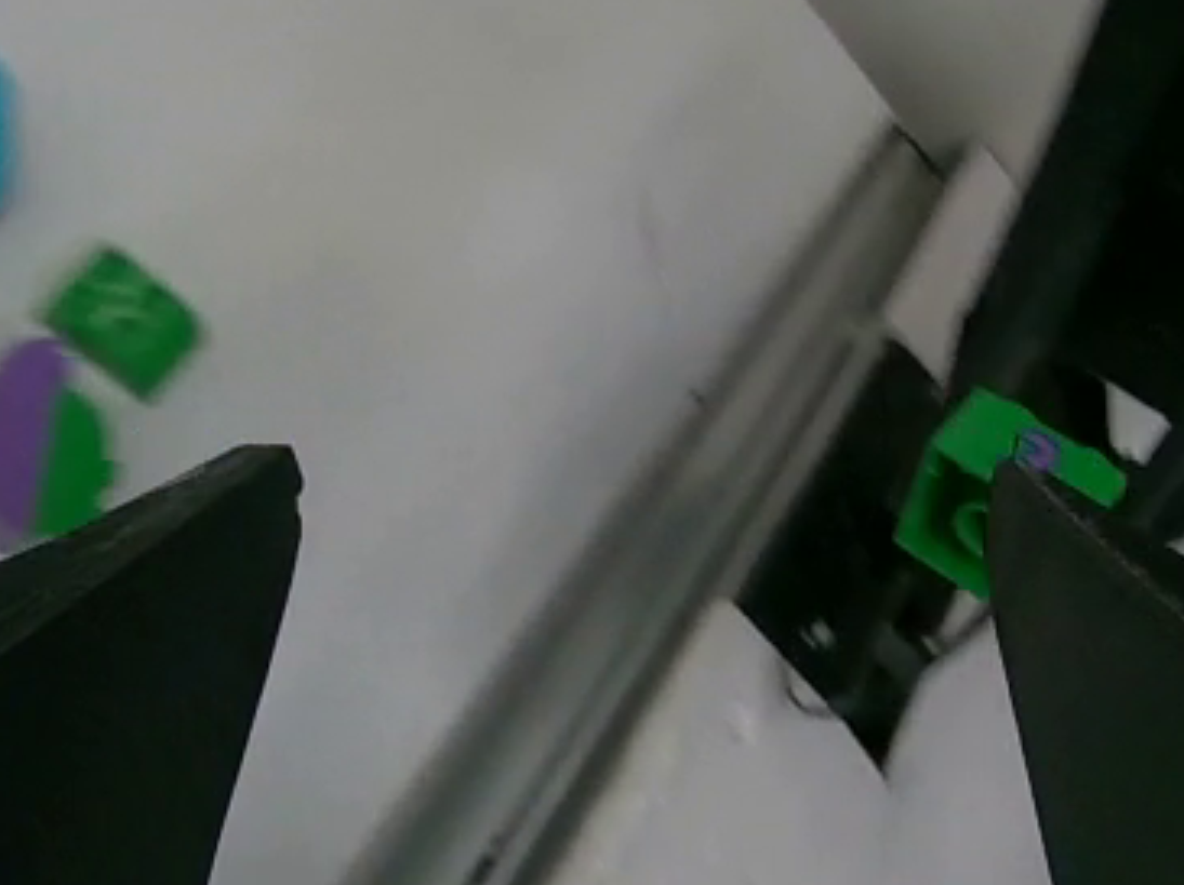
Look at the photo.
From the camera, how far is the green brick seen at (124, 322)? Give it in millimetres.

426mm.

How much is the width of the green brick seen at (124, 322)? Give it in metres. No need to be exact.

0.04m.

